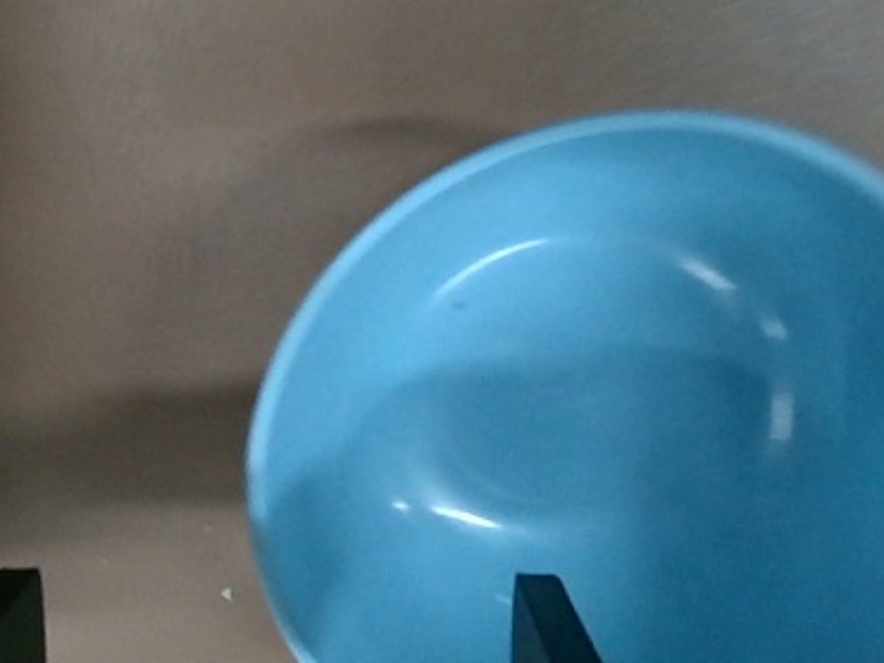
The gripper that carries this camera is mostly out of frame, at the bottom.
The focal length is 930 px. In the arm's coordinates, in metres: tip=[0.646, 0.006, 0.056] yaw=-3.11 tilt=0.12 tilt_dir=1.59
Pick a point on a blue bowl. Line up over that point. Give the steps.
Blue bowl: pixel (668, 361)
Where the gripper would land: (278, 616)
Offset right in the picture ≈ 0.086 m
Offset up in the picture ≈ 0.034 m
Picture right, in the arm's axes = (cos(yaw), sin(yaw)) = (cos(-3.11), sin(-3.11)) = (-1.000, -0.032)
Picture up, in the arm's axes = (-sin(yaw), cos(yaw)) = (0.032, -1.000)
Move = offset right × picture right + offset up × picture up = 0.086 × (-1.000, -0.032) + 0.034 × (0.032, -1.000) = (-0.085, -0.037) m
New position = tip + move = (0.646, 0.006) + (-0.085, -0.037) = (0.561, -0.031) m
Length of the move = √((-0.085)² + (-0.037)²) = 0.093 m
Lined up before the move (within 0.02 m)? 0.093 ≥ 0.02, so no
